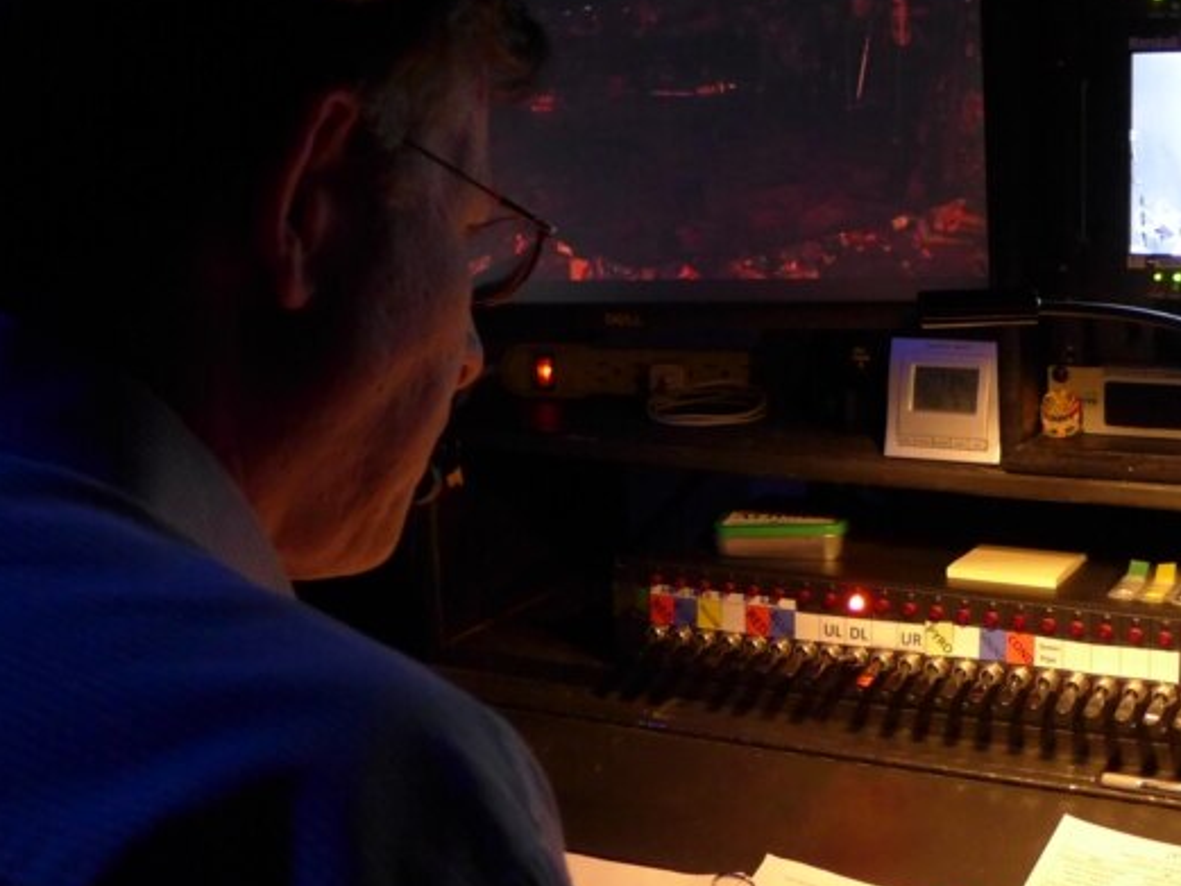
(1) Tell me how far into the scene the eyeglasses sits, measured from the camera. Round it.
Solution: 5 feet
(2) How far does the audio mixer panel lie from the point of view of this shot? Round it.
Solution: 5 feet
